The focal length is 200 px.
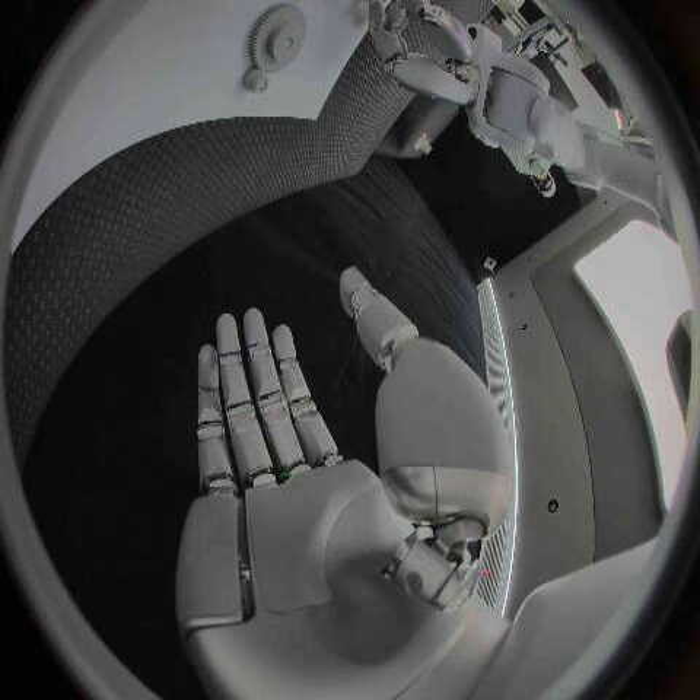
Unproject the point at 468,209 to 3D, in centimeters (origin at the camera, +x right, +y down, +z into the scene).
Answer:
(180.4, -162.9, 222.9)

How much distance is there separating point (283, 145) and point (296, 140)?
3.0 cm

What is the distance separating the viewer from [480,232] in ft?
7.674

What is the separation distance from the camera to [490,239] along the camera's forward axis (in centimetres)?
233.0

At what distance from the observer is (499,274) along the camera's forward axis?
2474 mm

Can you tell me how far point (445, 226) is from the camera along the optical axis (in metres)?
2.475

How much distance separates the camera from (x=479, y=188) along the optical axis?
2.015m

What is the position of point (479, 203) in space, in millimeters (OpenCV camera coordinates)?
(1938, -1685, 2130)

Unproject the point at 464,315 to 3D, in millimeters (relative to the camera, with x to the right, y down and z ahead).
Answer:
(1321, -294, 1910)

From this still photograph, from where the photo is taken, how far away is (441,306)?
5.143 feet

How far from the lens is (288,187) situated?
33.7 cm

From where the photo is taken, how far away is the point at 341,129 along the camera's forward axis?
313mm

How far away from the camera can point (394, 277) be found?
48.96 inches
